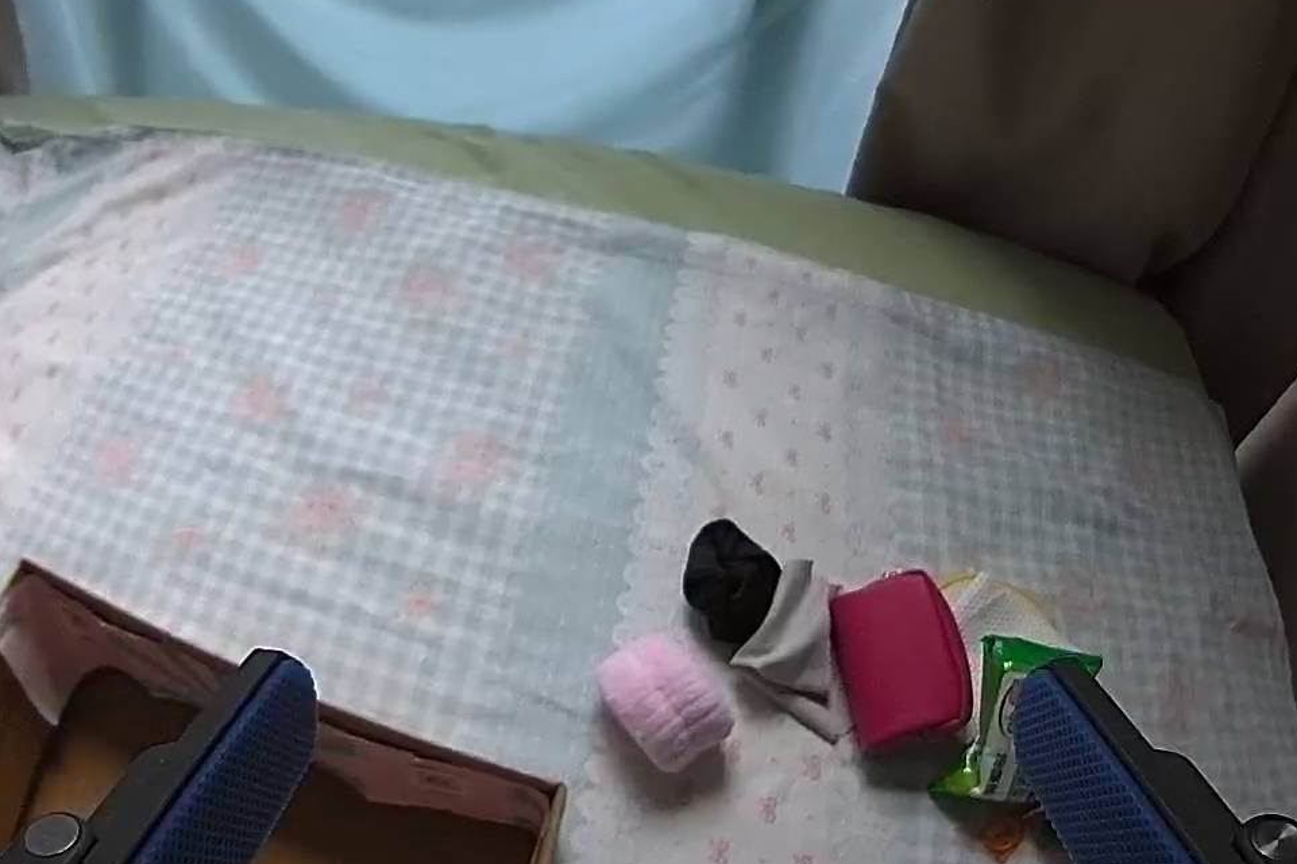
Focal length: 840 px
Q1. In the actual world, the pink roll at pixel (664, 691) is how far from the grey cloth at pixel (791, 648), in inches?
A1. around 3.5 inches

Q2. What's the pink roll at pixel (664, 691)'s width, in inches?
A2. around 2.2 inches

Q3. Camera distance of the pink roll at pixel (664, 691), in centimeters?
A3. around 42.4 centimeters

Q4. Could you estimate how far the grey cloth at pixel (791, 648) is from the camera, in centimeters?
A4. around 47.2 centimeters

